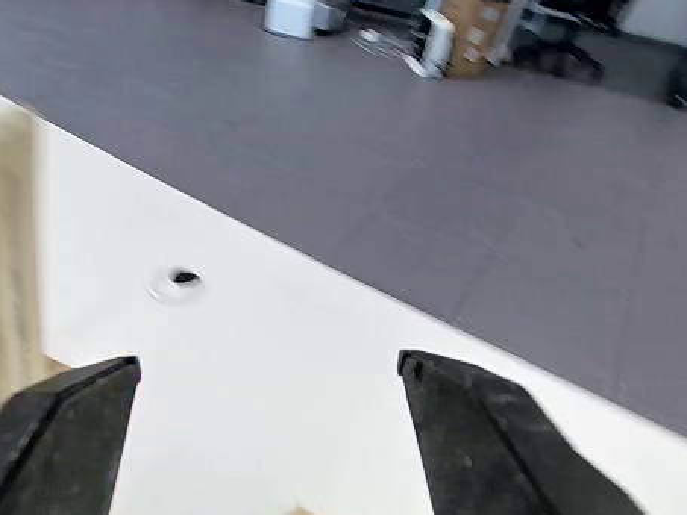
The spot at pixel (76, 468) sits 0.065 m from the camera.
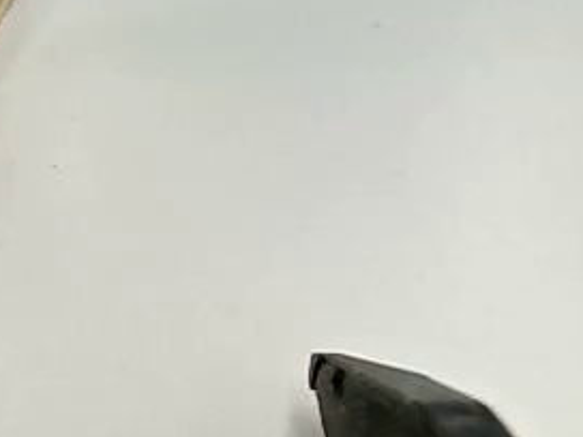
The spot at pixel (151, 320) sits 0.123 m from the camera.
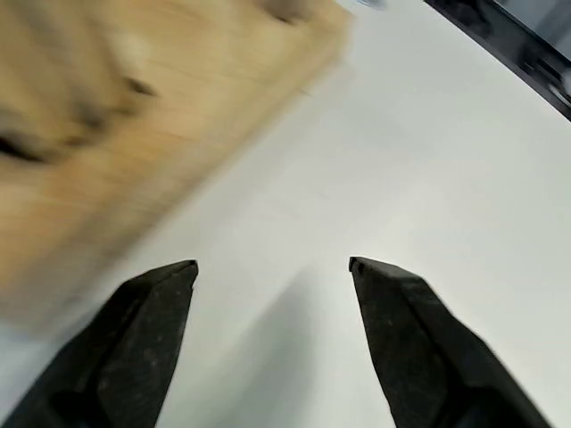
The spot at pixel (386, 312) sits 0.075 m from the camera.
